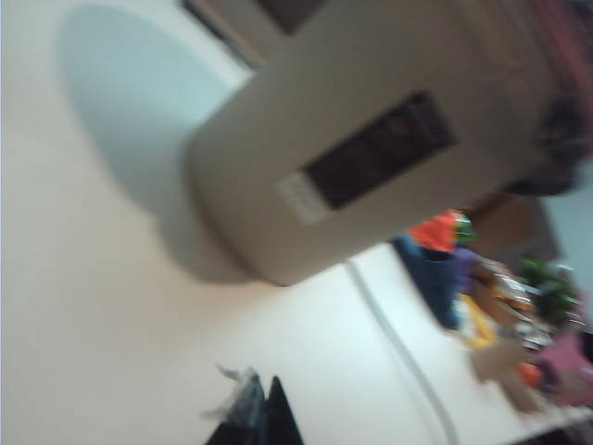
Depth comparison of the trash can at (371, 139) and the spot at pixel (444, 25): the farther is the trash can at (371, 139).
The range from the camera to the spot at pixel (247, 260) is 366 millimetres.
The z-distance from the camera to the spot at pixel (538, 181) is 296 millimetres.
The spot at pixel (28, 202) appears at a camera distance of 234 millimetres.
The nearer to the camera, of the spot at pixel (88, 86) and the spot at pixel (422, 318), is the spot at pixel (88, 86).
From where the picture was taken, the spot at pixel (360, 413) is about 411 millimetres away.
